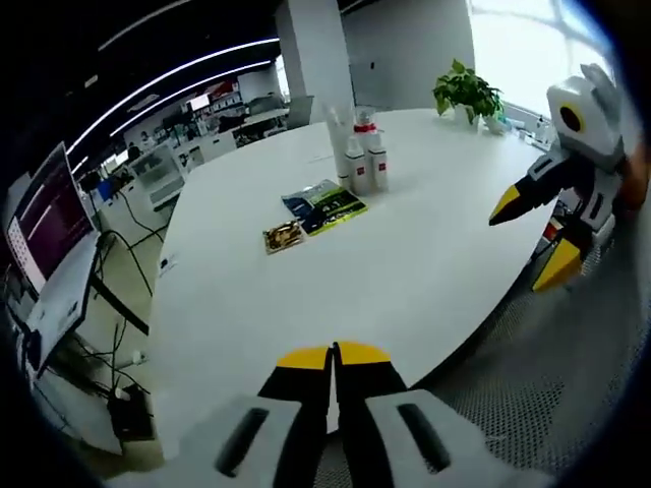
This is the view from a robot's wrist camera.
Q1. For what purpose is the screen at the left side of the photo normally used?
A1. Displaying computer output

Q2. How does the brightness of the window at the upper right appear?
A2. Very bright and overexposed

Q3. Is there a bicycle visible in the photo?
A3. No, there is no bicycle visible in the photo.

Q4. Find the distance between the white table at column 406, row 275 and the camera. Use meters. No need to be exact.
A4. 0.26 metres

